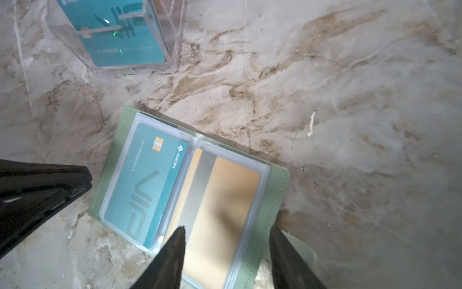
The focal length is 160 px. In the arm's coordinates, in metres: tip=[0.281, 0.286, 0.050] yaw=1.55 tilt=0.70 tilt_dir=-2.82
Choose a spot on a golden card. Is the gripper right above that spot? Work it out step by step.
Golden card: pixel (232, 189)
Where the gripper would land: (234, 223)
Offset right in the image ≈ -0.001 m
Offset up in the image ≈ 0.022 m
Image right, in the arm's axes = (cos(yaw), sin(yaw)) = (cos(1.55), sin(1.55)) = (0.021, 1.000)
Image up, in the arm's axes = (-sin(yaw), cos(yaw)) = (-1.000, 0.021)
Move = offset right * image right + offset up * image up = -0.001 * (0.021, 1.000) + 0.022 * (-1.000, 0.021) = (-0.022, -0.001) m
Goal = tip + move = (0.281, 0.286) + (-0.022, -0.001) = (0.259, 0.285) m
Distance to move = sqrt((-0.022)^2 + (-0.001)^2) = 0.022 m
Lined up (within 0.02 m)? 0.022 >= 0.02, so no
